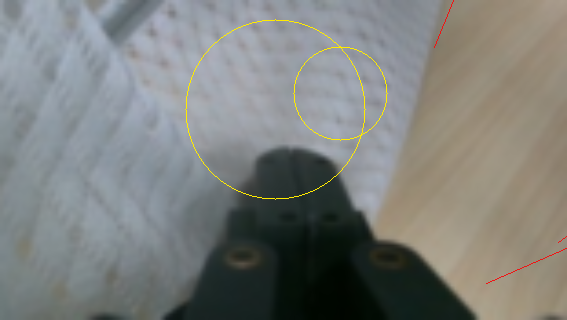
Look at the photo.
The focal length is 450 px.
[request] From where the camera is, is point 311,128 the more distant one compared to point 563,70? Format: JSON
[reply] {"value": false}
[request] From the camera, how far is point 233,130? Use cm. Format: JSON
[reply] {"value_cm": 10.0}
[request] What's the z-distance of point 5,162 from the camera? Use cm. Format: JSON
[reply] {"value_cm": 7.4}
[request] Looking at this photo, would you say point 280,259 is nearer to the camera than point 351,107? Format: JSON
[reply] {"value": true}
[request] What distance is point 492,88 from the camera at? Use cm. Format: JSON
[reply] {"value_cm": 18.0}
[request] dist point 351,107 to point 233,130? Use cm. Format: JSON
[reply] {"value_cm": 3.9}
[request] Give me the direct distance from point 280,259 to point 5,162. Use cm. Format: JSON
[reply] {"value_cm": 5.1}
